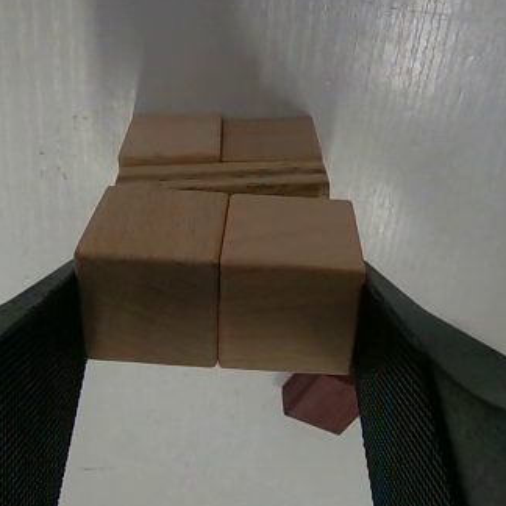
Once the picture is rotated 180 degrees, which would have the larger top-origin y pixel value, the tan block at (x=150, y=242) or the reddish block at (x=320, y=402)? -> The tan block
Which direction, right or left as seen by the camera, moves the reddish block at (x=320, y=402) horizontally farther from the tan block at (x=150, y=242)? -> Right
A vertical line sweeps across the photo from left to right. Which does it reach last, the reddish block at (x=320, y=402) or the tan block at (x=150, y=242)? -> The reddish block
